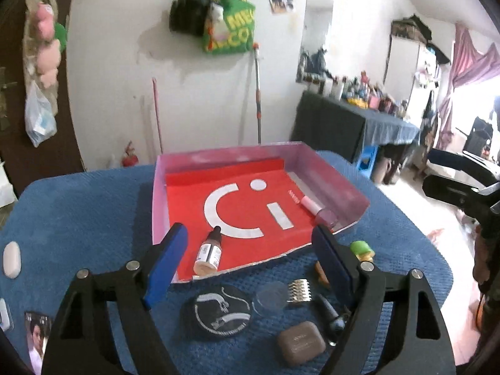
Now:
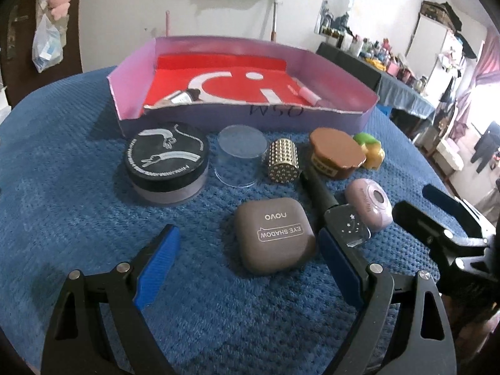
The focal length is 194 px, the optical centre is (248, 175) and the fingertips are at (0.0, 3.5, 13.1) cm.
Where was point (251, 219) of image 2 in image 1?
[286, 341]
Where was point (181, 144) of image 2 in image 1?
[233, 306]
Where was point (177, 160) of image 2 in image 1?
[236, 321]
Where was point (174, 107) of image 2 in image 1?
[218, 275]
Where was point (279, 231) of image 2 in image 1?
[304, 345]
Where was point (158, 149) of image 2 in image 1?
[218, 313]
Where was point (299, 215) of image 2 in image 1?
[314, 332]
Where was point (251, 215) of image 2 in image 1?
[286, 339]
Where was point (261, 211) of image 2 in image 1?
[291, 336]
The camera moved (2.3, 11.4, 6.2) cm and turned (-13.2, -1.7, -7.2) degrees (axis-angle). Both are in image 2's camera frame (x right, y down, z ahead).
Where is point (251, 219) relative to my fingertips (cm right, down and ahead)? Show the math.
In image 1: (286, 341)
Lens distortion: too large to triangulate
Depth by eye ≈ 11.4 cm
Right of the camera = (x − centre x) × depth ÷ focal length = (251 − 248) × 11.4 ÷ 194 = 0.2 cm
Down from the camera = (y − centre y) × depth ÷ focal length = (219 − 175) × 11.4 ÷ 194 = 2.6 cm
Offset = (right, down, depth) − fingertips = (0.2, 2.6, 11.4) − (0.0, 3.5, 13.1) = (0.2, -0.9, -1.7) cm
Between the fingers? maybe
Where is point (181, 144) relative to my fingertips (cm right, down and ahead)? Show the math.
In image 1: (233, 306)
Lens distortion: too large to triangulate
Depth by eye ≈ 13.0 cm
Right of the camera ≈ -4.7 cm
Down from the camera ≈ -2.1 cm
Offset = (right, down, depth) − fingertips = (-4.7, -2.1, 13.0) − (0.0, 3.5, 13.1) = (-4.7, -5.6, -0.1) cm
Between the fingers? no
